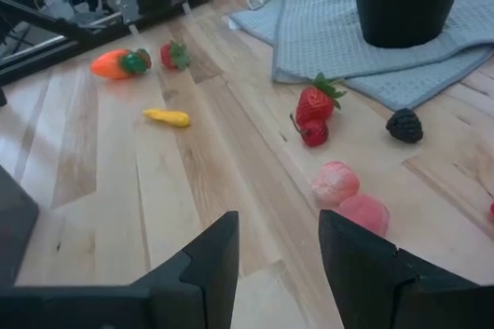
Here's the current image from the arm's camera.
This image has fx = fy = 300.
- A hand sweeping in sideways from the right side of the frame would come level with which one first, the dark berry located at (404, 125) or the large strawberry located at (317, 103)?
= the dark berry
- A vertical line sweeps across the photo from left to right. Which does it reach last, the dark berry or the large strawberry located at (317, 103)?
= the dark berry
